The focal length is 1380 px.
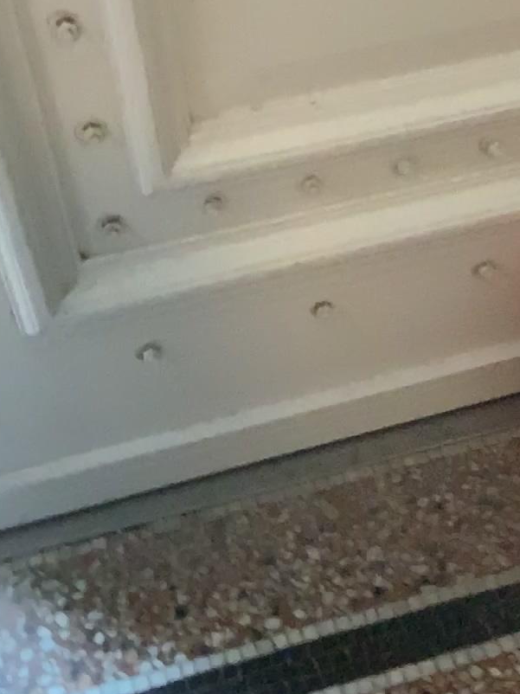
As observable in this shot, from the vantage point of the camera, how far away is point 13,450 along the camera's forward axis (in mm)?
1440

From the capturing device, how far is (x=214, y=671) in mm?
1370

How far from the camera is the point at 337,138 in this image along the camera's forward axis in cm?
120

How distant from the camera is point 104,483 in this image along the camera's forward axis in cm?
149

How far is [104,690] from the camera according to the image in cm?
137

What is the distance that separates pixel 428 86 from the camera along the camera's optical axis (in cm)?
120

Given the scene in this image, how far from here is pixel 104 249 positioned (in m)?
1.25

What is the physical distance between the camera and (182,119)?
1174 mm

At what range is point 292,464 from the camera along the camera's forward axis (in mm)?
1507

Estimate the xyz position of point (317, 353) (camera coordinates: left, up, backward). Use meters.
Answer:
(-0.06, -0.01, -1.44)
